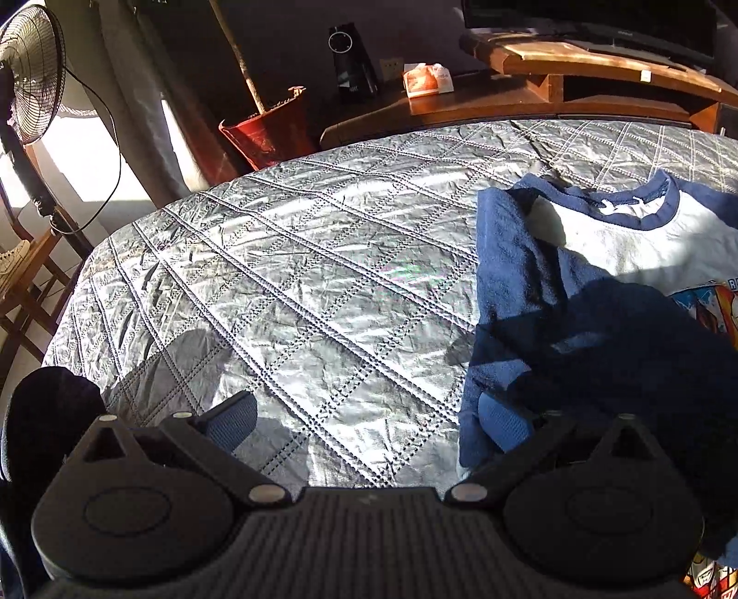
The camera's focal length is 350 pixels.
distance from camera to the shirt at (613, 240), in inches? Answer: approx. 7.9 in
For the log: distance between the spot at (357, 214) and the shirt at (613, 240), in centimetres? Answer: approx. 21.3 cm
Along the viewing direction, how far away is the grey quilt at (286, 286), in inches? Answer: approx. 10.2 in
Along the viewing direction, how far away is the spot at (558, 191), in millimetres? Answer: approx. 235 mm
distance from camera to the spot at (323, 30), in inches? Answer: approx. 27.9 in
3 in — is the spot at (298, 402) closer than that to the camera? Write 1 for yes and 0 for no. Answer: 0
